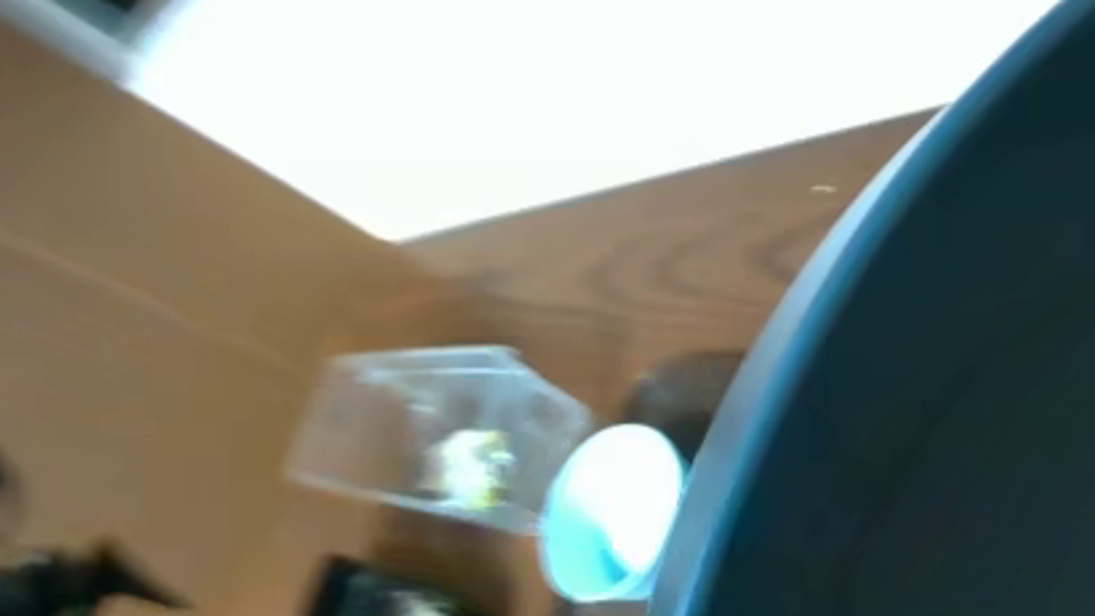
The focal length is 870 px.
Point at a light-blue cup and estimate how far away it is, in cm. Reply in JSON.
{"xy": [616, 486], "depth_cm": 60.1}
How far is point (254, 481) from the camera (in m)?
1.086
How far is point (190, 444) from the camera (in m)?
1.038
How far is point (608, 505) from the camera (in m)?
0.609
